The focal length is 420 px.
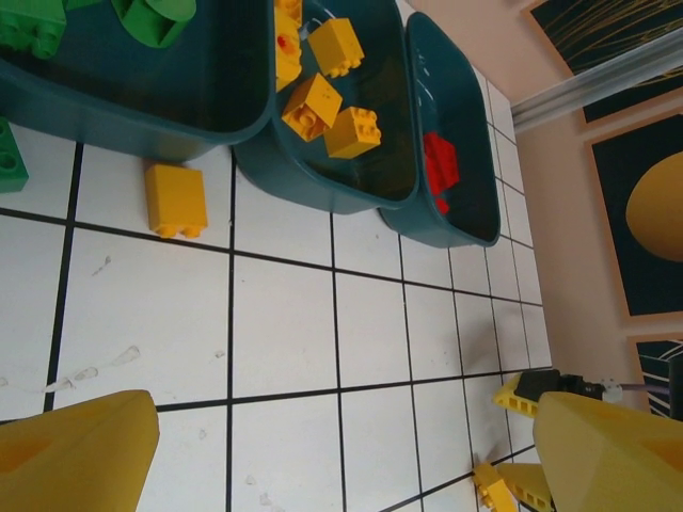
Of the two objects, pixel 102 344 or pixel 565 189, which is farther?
pixel 565 189

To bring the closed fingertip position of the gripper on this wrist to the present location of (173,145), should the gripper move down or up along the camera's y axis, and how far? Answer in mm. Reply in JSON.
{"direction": "up", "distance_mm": 97}

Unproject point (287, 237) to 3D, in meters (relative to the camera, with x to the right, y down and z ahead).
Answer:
(-0.041, -0.017, 0.335)

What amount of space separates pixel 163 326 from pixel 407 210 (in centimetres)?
23.5

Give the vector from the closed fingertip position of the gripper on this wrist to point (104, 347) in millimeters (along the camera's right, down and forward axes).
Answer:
(-128, 14, 132)

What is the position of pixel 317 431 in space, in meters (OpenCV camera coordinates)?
(-0.017, 0.130, 0.316)

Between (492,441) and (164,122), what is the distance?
1.594ft

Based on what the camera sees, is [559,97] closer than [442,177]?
No

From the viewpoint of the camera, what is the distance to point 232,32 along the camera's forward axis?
295mm

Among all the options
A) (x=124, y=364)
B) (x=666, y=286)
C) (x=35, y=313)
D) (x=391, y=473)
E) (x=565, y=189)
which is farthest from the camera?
(x=565, y=189)

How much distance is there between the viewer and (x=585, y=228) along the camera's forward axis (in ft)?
2.410

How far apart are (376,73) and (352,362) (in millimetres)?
279

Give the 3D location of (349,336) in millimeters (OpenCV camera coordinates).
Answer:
(9, 67, 362)

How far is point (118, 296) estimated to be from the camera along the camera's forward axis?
9.30 inches

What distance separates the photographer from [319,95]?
0.344 meters

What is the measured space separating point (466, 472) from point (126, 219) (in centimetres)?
41.2

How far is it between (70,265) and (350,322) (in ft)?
0.706

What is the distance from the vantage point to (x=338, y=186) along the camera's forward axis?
0.954 ft

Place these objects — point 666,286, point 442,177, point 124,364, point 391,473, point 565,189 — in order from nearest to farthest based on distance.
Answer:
point 124,364 → point 391,473 → point 442,177 → point 666,286 → point 565,189

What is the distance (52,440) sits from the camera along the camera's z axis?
0.227ft

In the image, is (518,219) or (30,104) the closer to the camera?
(30,104)

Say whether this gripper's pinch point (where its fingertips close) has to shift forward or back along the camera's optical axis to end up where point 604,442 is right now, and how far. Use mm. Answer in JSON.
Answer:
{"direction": "back", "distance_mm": 22}

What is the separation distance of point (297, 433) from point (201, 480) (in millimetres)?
75

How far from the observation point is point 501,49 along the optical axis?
675mm

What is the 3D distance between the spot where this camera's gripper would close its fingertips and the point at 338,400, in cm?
25.6

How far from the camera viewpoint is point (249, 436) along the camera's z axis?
275mm

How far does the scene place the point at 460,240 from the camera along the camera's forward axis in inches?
16.65
